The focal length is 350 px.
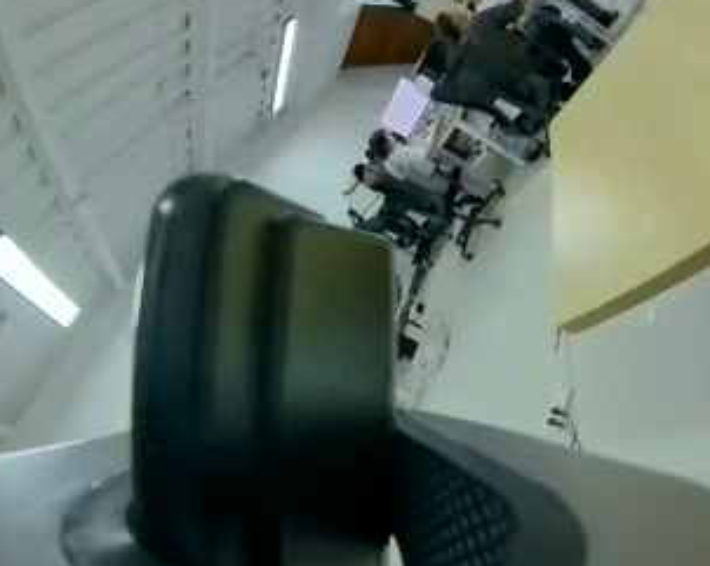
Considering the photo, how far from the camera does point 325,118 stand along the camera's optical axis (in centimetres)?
489.4

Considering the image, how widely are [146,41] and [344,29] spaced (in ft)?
12.636

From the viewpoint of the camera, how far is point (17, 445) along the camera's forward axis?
223.0 centimetres

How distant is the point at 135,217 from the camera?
3095 millimetres

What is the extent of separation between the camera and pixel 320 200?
13.660 feet

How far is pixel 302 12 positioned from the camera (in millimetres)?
3572

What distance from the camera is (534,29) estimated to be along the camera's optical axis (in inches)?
74.90

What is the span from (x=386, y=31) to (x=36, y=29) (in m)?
5.865

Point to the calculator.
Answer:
[264,423]

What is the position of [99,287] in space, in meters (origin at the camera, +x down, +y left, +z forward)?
(0.098, 2.473, 2.964)

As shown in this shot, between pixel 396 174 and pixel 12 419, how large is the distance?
13.123 ft

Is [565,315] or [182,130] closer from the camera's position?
[565,315]

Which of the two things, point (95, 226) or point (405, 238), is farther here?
point (405, 238)

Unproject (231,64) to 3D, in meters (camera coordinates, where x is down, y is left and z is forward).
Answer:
(-2.242, 1.249, 3.089)

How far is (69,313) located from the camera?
2.109 metres

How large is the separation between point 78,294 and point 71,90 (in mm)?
1914

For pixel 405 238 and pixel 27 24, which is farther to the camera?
pixel 405 238

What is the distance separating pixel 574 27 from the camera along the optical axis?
2.016 m
